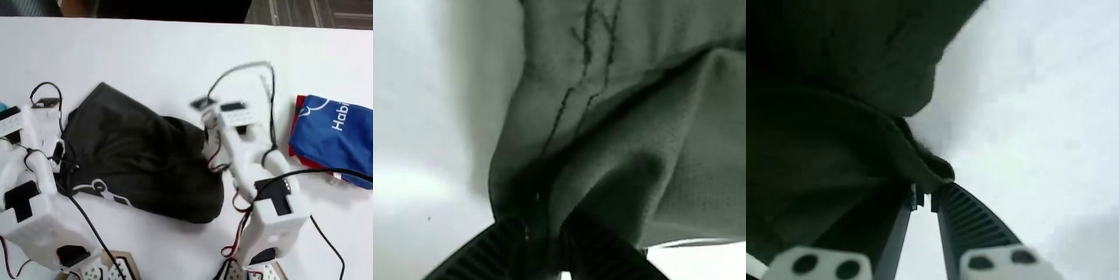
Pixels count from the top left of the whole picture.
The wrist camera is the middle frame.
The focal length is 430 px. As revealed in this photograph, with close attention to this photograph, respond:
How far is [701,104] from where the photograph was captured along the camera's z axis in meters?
0.12

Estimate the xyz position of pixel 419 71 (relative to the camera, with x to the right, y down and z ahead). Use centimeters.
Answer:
(-3.5, -1.7, 10.7)

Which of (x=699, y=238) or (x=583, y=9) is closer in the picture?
(x=583, y=9)

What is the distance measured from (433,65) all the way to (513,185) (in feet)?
0.14

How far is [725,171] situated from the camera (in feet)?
0.42

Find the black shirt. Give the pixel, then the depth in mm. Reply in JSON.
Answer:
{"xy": [666, 118], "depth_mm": 114}

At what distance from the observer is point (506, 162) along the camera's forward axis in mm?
123

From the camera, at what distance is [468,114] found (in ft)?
0.38

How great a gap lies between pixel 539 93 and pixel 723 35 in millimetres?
49

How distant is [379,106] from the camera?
11.1 centimetres

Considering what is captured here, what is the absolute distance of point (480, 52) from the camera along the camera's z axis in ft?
0.34

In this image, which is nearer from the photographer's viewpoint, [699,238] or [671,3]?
[671,3]

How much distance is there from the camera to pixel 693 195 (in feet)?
0.42

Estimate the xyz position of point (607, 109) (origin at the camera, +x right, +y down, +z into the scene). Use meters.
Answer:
(0.013, -0.009, 0.117)

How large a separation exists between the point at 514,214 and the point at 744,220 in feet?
0.24

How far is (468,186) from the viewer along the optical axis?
5.09 inches

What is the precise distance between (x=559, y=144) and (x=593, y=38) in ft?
0.10
